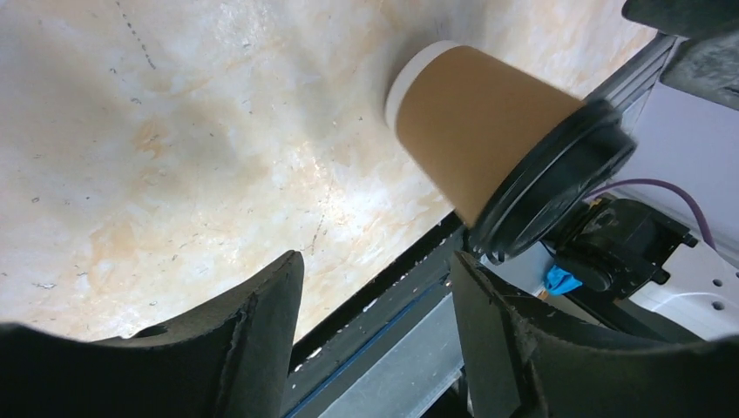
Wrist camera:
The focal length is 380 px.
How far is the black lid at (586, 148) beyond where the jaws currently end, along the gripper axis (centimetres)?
around 3.1 cm
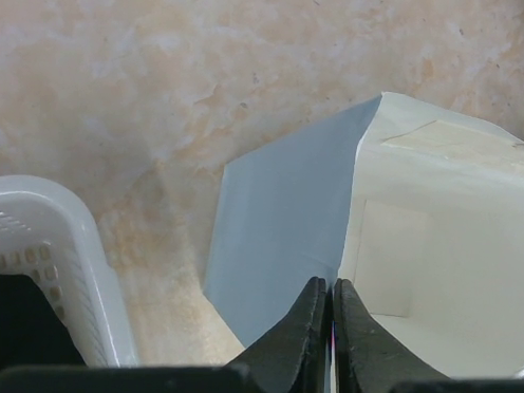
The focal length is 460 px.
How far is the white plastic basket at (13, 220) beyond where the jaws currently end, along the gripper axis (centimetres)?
around 10.8 cm
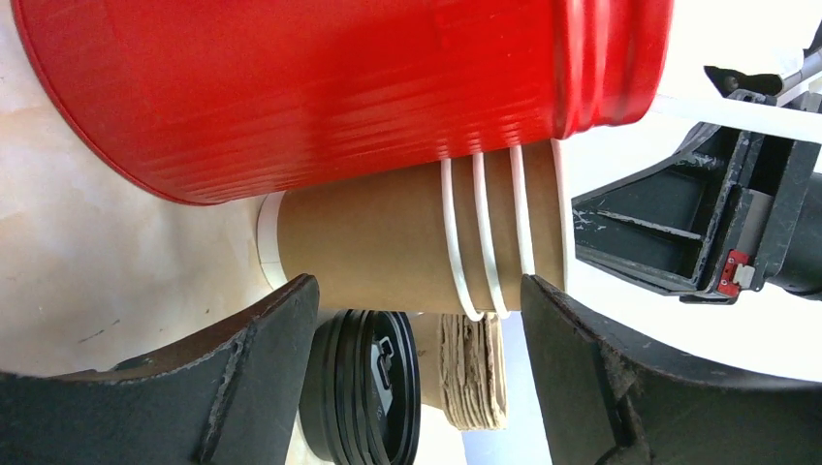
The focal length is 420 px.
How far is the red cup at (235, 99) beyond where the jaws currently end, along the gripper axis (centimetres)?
around 1.2 cm
